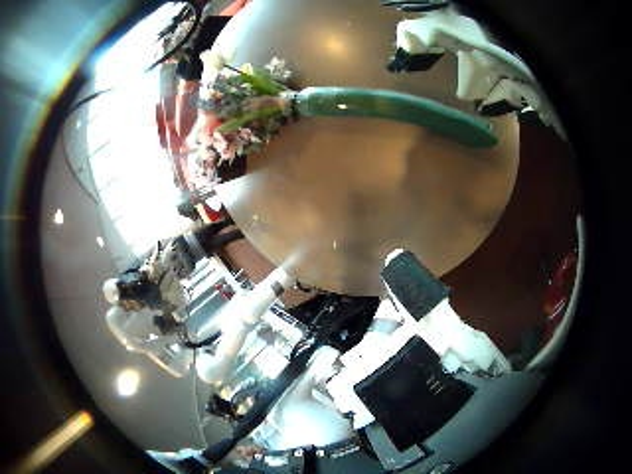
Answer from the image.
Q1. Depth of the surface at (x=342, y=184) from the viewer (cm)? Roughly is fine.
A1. about 24 centimeters

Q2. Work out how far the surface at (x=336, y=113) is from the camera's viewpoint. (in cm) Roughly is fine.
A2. about 15 centimeters

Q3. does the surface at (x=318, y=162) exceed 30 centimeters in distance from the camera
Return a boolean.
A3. false

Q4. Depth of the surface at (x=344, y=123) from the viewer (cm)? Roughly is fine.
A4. about 18 centimeters

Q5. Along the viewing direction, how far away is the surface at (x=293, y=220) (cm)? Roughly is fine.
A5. about 37 centimeters

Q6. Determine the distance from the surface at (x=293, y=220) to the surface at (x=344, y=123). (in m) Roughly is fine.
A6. about 0.25 meters

